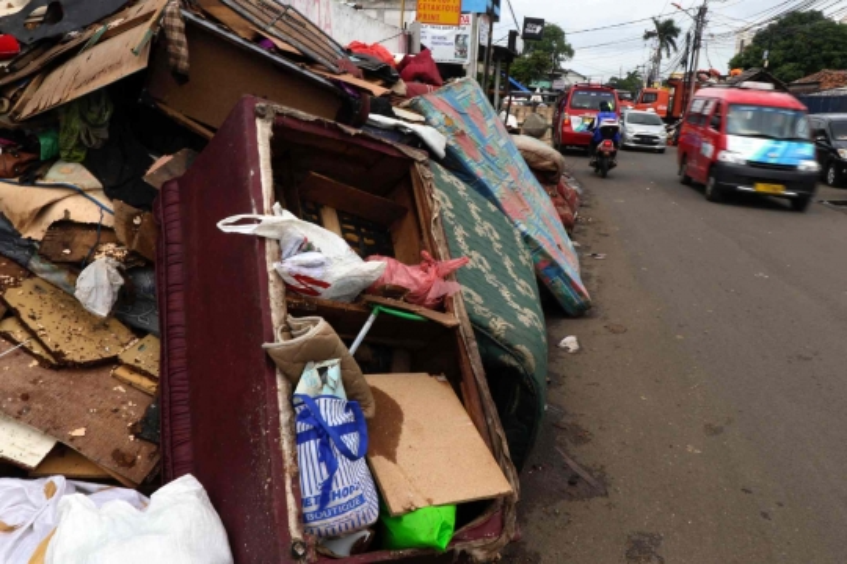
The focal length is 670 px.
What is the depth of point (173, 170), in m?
3.33
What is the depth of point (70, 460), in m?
2.65
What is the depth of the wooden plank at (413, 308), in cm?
270.9
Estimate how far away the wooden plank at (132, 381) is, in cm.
295.5
